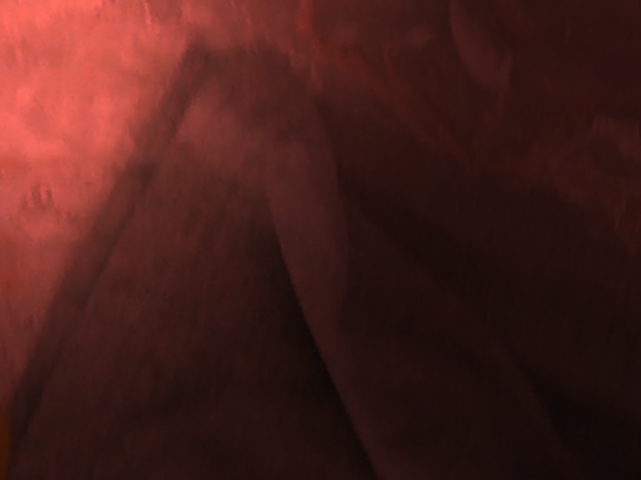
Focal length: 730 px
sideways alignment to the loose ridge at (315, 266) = left: 1.5 centimetres
